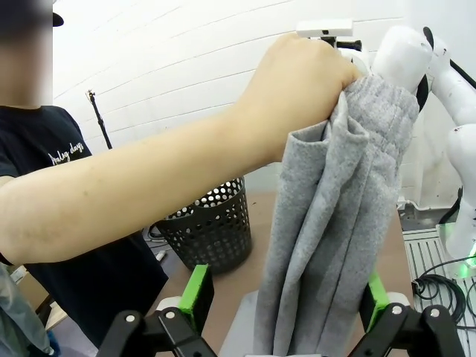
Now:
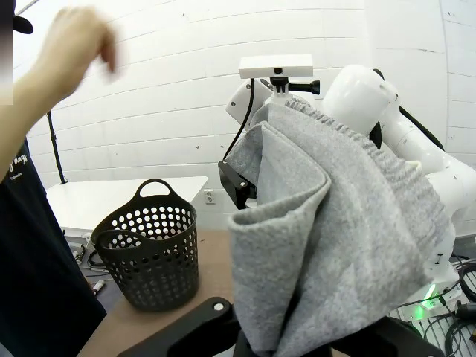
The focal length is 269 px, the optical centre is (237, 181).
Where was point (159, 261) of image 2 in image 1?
[212, 226]
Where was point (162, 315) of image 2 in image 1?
[218, 277]
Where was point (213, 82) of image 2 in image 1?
[252, 47]
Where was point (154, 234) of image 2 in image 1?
[207, 201]
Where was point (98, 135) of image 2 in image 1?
[146, 112]
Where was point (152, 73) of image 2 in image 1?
[191, 45]
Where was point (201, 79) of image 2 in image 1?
[240, 44]
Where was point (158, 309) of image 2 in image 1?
[214, 272]
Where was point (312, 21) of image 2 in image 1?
out of view
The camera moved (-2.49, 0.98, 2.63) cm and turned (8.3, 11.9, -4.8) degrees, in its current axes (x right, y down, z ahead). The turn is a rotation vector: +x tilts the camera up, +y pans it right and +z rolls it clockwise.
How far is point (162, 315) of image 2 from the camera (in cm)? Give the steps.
Same point in image 1: (218, 277)
Lens distortion: too large to triangulate
Depth by eye ≈ 54.2 cm
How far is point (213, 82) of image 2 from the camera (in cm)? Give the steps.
Same point in image 1: (252, 47)
Lens distortion: too large to triangulate
Depth by eye ≈ 176.5 cm
